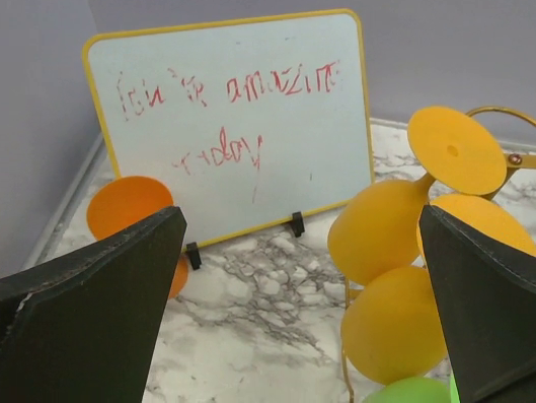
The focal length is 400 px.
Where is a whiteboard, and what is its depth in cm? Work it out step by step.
Pixel: (243, 114)
Opposite edges: (106, 144), (368, 117)
Size in pixels = √((368 - 106)² + (144 - 117)²) = 263 px
Real size ≈ 34.8 cm
Distance from the camera = focal length × real size / size in pixels = 400 × 34.8 / 263 = 52.9 cm
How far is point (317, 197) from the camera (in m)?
0.59
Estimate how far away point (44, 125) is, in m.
0.55
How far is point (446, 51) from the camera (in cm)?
65.5
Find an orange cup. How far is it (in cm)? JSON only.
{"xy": [129, 199], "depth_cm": 43.5}
